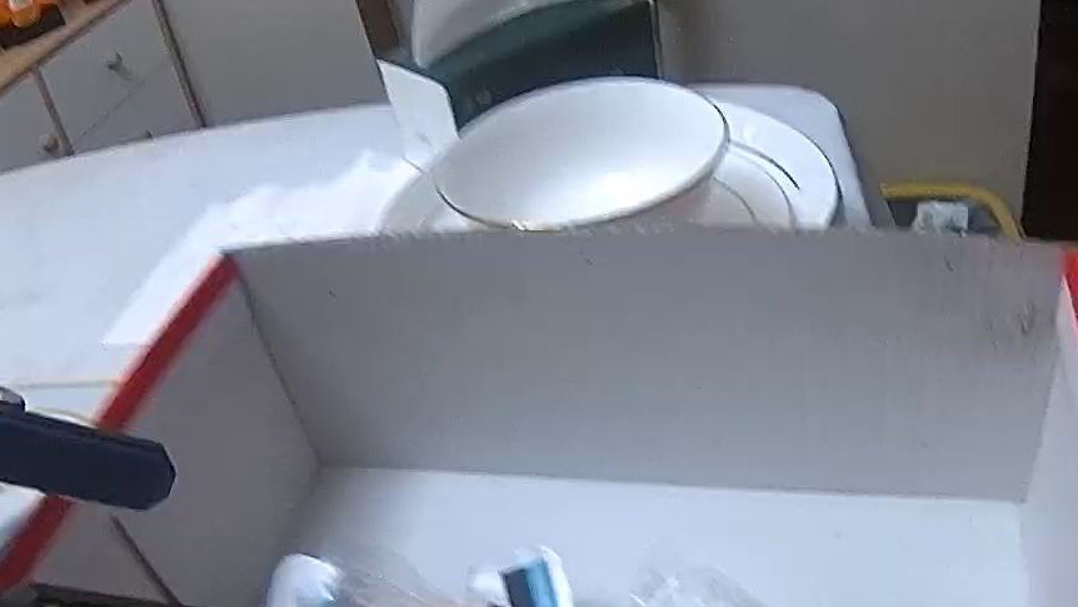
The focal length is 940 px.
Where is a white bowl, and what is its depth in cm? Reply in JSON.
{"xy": [608, 148], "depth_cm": 38.6}
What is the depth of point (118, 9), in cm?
111.0
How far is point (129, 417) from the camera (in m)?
0.25
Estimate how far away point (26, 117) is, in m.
0.96
